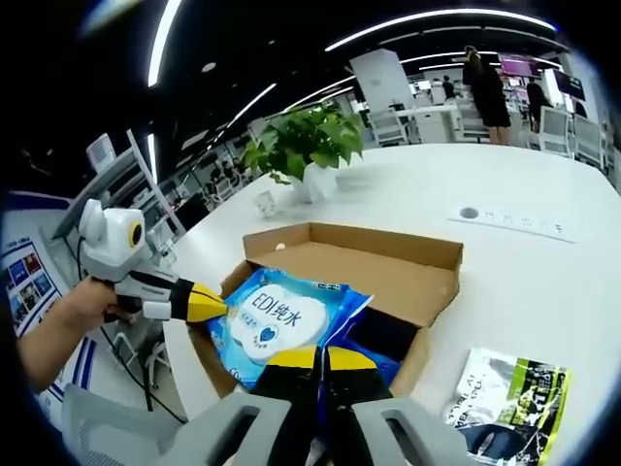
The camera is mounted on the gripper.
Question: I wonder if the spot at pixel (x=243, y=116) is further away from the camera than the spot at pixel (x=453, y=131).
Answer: yes

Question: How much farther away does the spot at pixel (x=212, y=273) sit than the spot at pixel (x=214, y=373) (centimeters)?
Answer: 38.1 cm

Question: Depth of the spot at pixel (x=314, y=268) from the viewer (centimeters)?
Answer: 27.3 cm

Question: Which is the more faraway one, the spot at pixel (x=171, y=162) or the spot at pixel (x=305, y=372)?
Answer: the spot at pixel (x=171, y=162)

